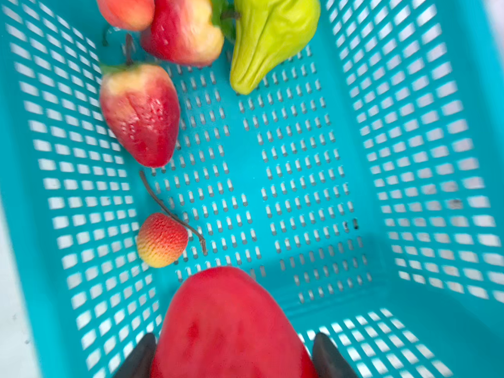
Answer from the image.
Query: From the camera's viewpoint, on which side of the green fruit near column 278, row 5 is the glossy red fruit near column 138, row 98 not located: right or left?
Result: Right.
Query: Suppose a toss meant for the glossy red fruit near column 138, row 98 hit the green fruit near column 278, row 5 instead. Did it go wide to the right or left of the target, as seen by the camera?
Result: Right.
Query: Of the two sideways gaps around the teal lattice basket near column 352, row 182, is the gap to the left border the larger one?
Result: Yes.
